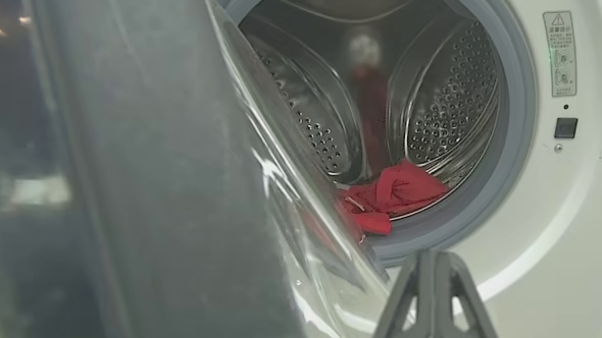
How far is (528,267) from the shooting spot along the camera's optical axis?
472 millimetres

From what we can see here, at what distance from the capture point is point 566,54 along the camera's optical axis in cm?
39.4

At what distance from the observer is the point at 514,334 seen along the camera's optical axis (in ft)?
1.67

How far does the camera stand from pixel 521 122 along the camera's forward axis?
16.61 inches

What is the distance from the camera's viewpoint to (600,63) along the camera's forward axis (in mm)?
387

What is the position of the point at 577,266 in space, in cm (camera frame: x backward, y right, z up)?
(-46.6, 27.9, -10.2)

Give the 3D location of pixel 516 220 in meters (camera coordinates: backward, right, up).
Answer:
(-0.468, 0.211, -0.053)

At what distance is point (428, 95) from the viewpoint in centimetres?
73.3

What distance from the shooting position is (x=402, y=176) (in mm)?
545

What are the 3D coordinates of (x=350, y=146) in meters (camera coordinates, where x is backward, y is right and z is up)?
(-0.809, 0.078, 0.034)

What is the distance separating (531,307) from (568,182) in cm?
14.5

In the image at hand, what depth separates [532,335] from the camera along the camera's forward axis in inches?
20.01

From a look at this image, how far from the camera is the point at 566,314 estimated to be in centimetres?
49.3
